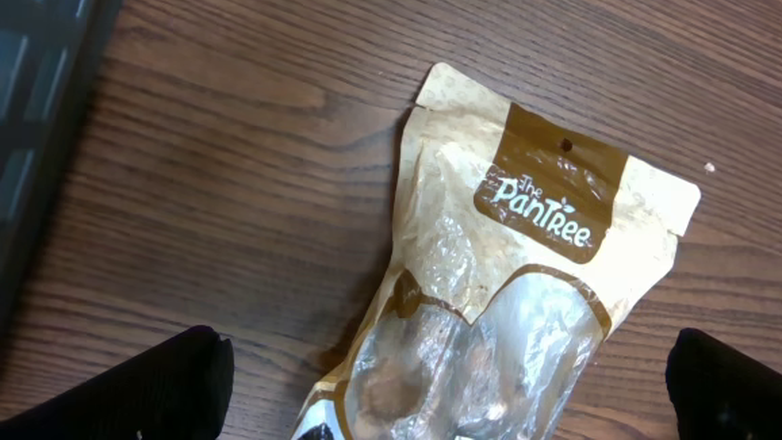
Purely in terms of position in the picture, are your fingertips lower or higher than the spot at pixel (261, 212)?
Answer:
Lower.
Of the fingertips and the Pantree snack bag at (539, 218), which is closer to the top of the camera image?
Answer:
The Pantree snack bag at (539, 218).
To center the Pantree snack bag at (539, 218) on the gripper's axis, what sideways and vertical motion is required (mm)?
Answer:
Right by 51 mm and down by 29 mm.
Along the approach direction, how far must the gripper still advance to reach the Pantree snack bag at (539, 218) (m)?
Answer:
Roughly 0.114 m.
